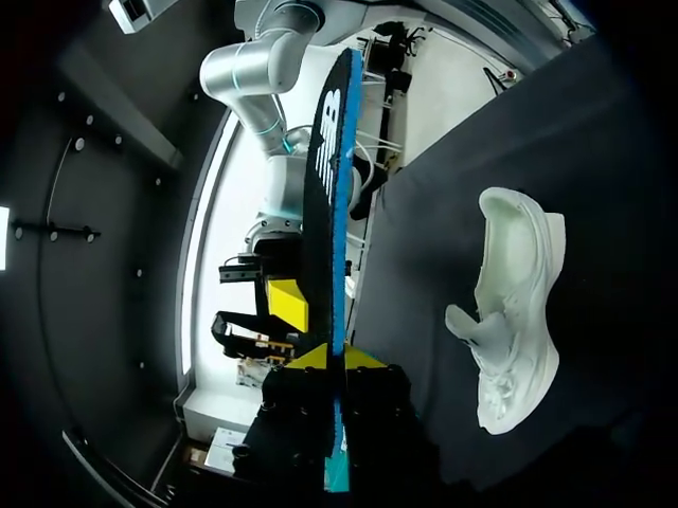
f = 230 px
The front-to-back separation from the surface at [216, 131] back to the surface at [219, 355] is 0.45m.
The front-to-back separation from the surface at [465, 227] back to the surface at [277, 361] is 2.22m.
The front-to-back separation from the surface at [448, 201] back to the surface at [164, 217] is 1.97m.
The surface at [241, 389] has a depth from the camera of 2.99m.
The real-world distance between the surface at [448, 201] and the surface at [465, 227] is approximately 0.09m.
